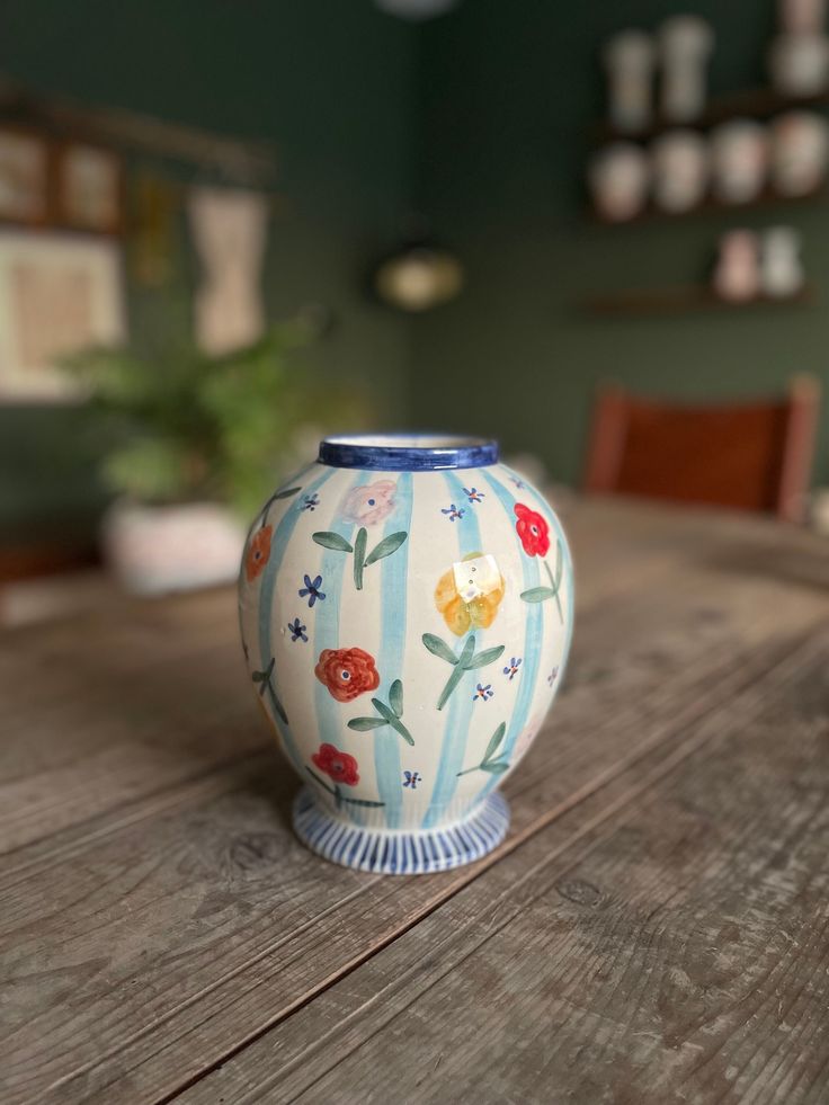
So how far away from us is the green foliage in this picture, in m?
1.88 metres.
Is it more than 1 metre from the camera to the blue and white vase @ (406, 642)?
No.
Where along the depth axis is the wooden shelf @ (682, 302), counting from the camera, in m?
2.49 metres.
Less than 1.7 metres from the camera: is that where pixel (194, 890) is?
Yes.
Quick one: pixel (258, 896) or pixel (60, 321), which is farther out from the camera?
Pixel (60, 321).
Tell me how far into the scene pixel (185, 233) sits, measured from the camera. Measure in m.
2.49 metres.
